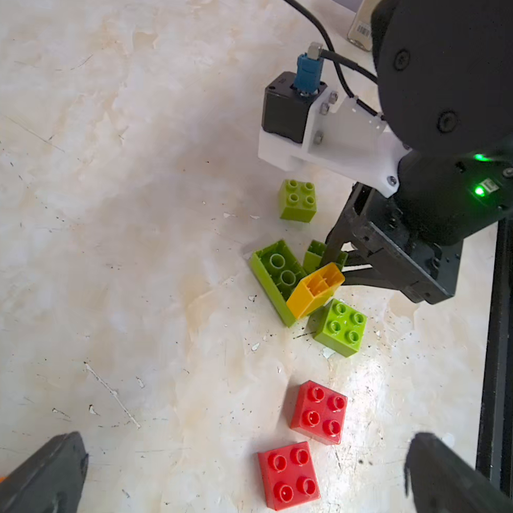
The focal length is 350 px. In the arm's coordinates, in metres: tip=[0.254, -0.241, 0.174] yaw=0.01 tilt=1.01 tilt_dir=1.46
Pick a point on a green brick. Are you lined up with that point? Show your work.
Green brick: pixel (341, 329)
Going straight down, the gripper lands at: (196, 466)
Offset right in the image ≈ 0.108 m
Offset up in the image ≈ 0.088 m
Image right, in the arm's axes = (cos(yaw), sin(yaw)) = (cos(0.01), sin(0.01)) = (1.000, 0.010)
Image up, in the arm's axes = (-sin(yaw), cos(yaw)) = (-0.010, 1.000)
Move = offset right × image right + offset up × image up = 0.108 × (1.000, 0.010) + 0.088 × (-0.010, 1.000) = (0.107, 0.089) m
Goal = tip + move = (0.254, -0.241) + (0.107, 0.089) = (0.361, -0.152) m
Length of the move = √(0.107² + 0.089²) = 0.139 m
Lined up (within 0.02 m)? 0.139 ≥ 0.02, so no
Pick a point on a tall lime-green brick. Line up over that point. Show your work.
Tall lime-green brick: pixel (296, 197)
Going straight down, the gripper lands at: (196, 466)
Offset right in the image ≈ 0.080 m
Offset up in the image ≈ 0.207 m
Image right, in the arm's axes = (cos(yaw), sin(yaw)) = (cos(0.01), sin(0.01)) = (1.000, 0.010)
Image up, in the arm's axes = (-sin(yaw), cos(yaw)) = (-0.010, 1.000)
Move = offset right × image right + offset up × image up = 0.080 × (1.000, 0.010) + 0.207 × (-0.010, 1.000) = (0.078, 0.208) m
Goal = tip + move = (0.254, -0.241) + (0.078, 0.208) = (0.332, -0.033) m
Length of the move = √(0.078² + 0.208²) = 0.222 m
Lined up to begin with (within 0.02 m)? 0.222 ≥ 0.02, so no
